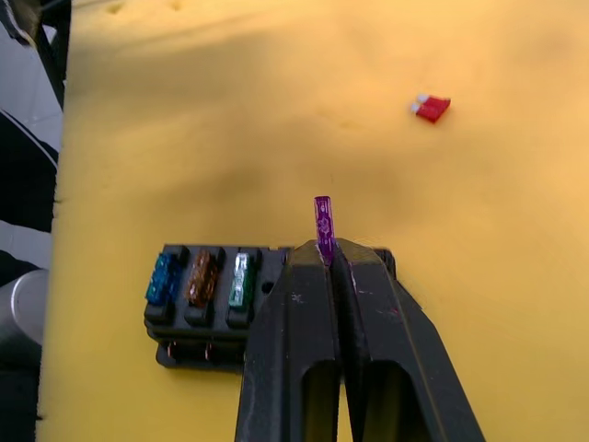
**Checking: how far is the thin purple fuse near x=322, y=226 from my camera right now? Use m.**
0.106 metres.

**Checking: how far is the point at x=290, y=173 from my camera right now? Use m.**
0.186 metres.

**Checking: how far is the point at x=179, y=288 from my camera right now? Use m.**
0.133 metres.

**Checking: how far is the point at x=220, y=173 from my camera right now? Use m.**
0.190 metres.

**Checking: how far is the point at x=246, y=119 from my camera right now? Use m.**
0.210 metres.

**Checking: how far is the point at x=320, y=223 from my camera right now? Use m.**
0.108 metres.

